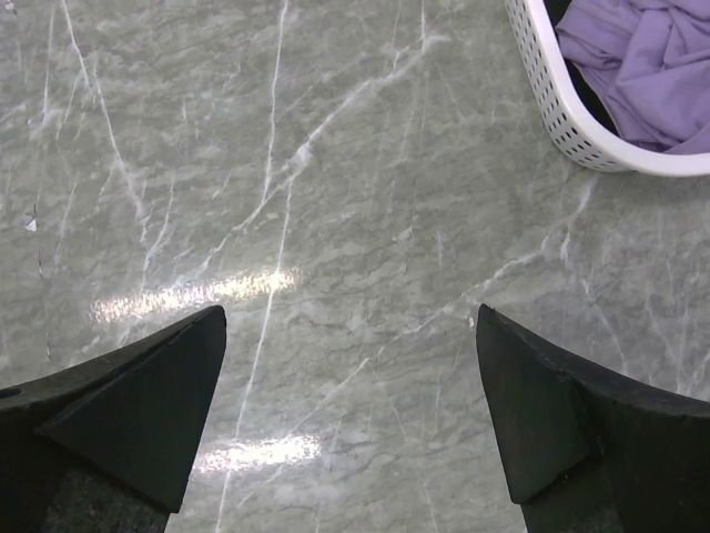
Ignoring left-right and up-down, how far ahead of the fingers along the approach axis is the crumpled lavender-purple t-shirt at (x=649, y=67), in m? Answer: About 0.196 meters.
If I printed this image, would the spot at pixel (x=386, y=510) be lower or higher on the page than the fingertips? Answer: Lower.
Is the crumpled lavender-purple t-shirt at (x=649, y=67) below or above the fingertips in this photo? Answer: Above.
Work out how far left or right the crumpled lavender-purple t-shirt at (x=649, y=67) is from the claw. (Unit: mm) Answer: 188 millimeters right.
